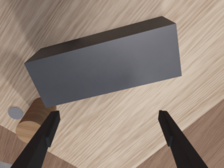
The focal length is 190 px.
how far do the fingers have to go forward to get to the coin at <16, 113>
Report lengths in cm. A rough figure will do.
13 centimetres
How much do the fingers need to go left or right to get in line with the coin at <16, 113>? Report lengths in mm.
136 millimetres left
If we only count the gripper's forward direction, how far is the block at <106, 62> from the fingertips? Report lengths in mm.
79 millimetres
